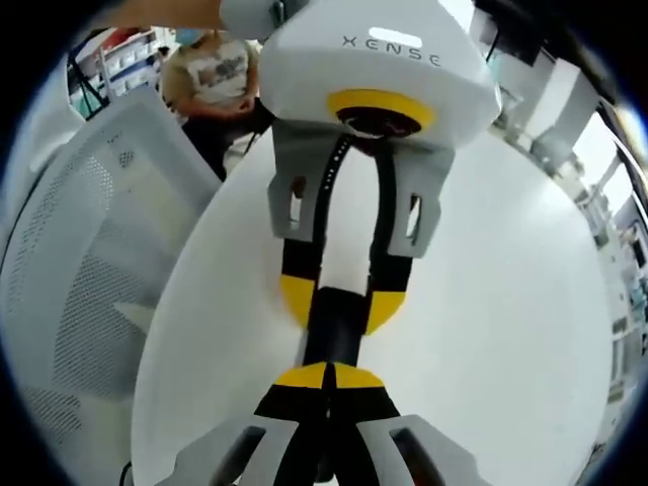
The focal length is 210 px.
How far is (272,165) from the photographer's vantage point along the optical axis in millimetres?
230

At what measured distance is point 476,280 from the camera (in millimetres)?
183

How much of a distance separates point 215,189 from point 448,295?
27.3 centimetres

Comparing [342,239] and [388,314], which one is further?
[342,239]

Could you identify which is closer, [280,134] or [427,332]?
[280,134]

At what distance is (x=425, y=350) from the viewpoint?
5.92 inches

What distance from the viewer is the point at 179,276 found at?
161 millimetres

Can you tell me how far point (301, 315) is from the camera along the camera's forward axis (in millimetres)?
138

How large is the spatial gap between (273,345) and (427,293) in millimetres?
135

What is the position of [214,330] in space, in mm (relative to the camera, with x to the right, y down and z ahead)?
(-88, 56, 145)

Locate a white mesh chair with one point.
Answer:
[91,263]

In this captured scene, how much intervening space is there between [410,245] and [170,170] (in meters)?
0.235

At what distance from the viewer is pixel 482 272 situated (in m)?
0.188

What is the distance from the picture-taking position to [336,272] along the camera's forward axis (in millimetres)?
176

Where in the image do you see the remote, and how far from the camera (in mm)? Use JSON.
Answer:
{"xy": [334, 329], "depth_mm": 139}

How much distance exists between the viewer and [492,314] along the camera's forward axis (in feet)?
0.549

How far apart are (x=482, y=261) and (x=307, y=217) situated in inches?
8.08

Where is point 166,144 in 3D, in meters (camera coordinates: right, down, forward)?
(-0.158, -0.114, 0.145)
